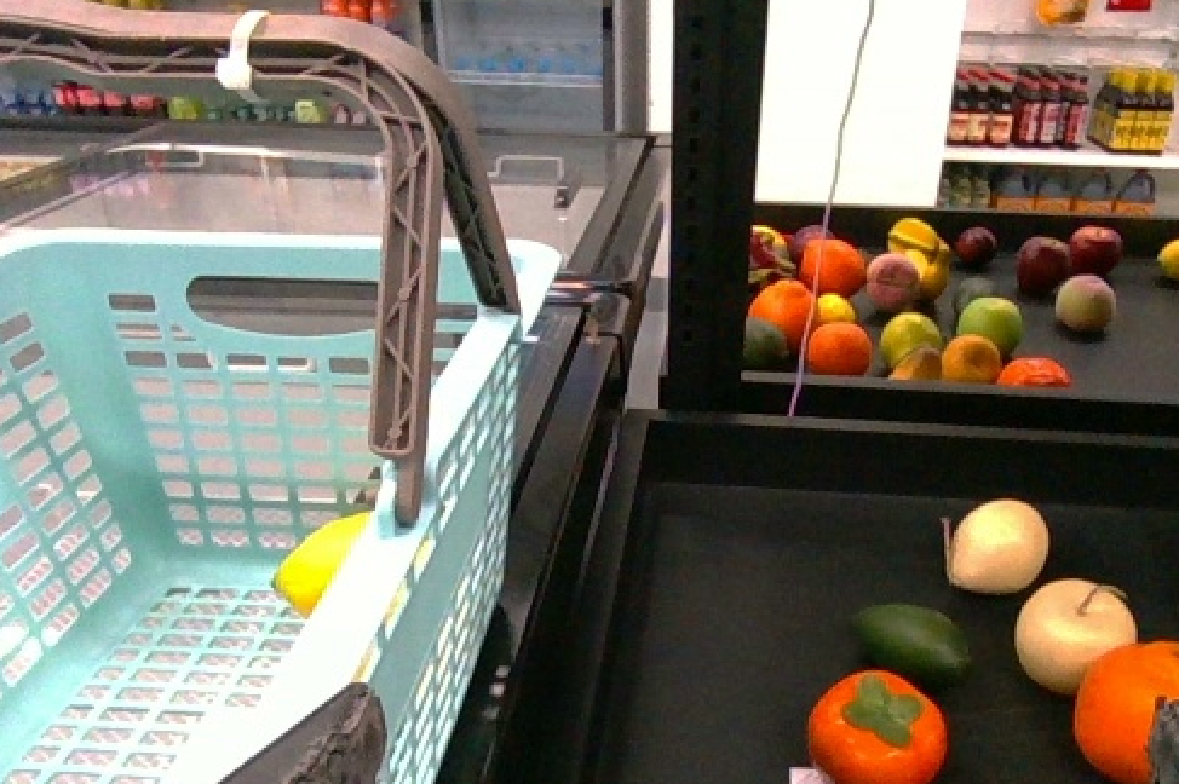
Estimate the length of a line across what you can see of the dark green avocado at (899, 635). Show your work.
Actual span ≈ 9.1 cm
Edge pixels: (855, 615), (970, 667)
Span in pixels = √((970 − 855)² + (667 − 615)²) = 126 px
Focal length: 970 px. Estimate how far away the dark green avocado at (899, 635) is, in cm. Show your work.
Depth = focal length × actual span / span in pixels = 970 × 9.1 / 126 = 70.1 cm
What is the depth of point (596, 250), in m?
1.10
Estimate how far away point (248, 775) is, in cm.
8.2
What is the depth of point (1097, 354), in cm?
127.7
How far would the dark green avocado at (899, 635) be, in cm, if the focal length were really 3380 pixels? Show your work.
Depth = focal length × actual span / span in pixels = 3380 × 9.1 / 126 = 244.1 cm
